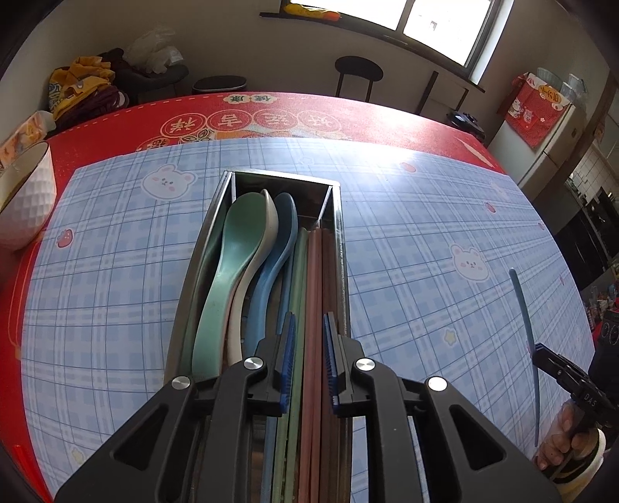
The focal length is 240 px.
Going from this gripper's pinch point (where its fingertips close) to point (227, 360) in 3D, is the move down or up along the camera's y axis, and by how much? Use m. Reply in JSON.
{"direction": "down", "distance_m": 0.025}

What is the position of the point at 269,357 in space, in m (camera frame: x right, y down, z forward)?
(-0.014, 0.038, 0.084)

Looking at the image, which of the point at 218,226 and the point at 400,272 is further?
the point at 400,272

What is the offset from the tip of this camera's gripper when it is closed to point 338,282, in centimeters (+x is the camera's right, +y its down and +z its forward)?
(1.9, -2.0, 1.3)

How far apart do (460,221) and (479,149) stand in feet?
1.52

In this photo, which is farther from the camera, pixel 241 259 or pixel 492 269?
pixel 492 269

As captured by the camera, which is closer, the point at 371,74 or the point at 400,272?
the point at 400,272

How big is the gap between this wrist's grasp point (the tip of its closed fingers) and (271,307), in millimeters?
39

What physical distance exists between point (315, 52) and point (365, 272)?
45.76 inches

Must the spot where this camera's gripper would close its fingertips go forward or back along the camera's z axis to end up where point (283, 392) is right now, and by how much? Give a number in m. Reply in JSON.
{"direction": "back", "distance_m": 0.061}

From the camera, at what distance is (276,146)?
28.0 cm

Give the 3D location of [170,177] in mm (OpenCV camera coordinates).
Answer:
(-150, -88, 220)

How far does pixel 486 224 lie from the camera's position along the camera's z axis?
0.29m

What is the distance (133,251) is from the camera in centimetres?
16.6

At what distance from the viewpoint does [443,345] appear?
0.17 m

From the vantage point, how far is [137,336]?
0.13m

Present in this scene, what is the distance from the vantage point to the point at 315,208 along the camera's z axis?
0.676 ft

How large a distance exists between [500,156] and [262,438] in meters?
2.13

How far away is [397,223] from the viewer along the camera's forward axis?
24.3 centimetres

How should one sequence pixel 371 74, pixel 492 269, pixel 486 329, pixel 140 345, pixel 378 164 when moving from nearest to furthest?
1. pixel 140 345
2. pixel 486 329
3. pixel 492 269
4. pixel 378 164
5. pixel 371 74

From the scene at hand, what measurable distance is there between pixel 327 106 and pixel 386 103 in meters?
1.07

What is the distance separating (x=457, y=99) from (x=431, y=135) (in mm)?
1307

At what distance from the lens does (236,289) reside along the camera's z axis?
145 millimetres

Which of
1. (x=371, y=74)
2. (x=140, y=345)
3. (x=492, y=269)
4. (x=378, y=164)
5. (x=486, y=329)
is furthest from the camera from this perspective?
(x=371, y=74)

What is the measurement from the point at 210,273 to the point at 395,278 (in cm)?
15.3

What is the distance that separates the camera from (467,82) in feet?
3.31

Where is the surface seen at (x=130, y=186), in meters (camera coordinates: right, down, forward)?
(-0.197, -0.079, 0.203)
